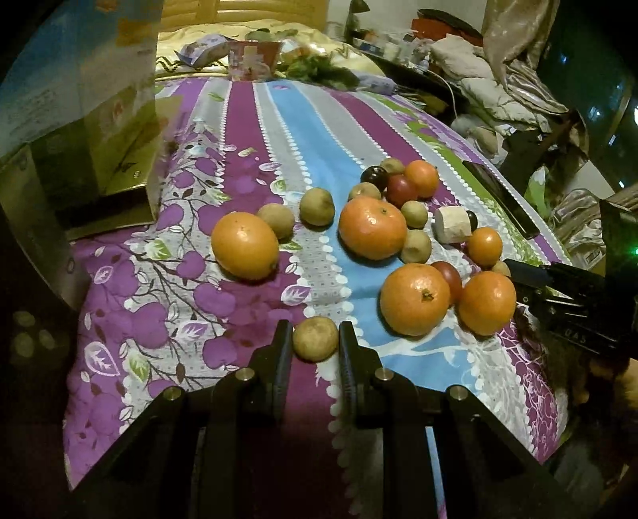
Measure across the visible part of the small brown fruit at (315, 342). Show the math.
Real size ≈ 2.2 cm
Edges: (315, 316), (315, 363)
Size in pixels = 363 − 316 = 47 px
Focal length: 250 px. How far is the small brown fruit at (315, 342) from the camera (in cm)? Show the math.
Distance from the camera = focal length × real size / size in pixels = 250 × 2.2 / 47 = 11.7 cm
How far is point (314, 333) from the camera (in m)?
0.108
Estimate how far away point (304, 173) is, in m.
0.203
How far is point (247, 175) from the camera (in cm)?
18.5
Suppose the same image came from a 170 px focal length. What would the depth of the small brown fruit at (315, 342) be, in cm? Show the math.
Distance from the camera = focal length × real size / size in pixels = 170 × 2.2 / 47 = 8.0 cm
